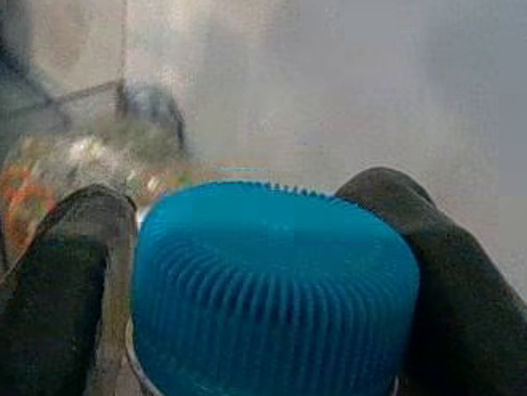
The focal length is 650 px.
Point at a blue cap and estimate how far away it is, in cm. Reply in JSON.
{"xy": [275, 294], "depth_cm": 6.3}
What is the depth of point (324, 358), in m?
0.064
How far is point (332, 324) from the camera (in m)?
0.062
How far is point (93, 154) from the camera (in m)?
0.358
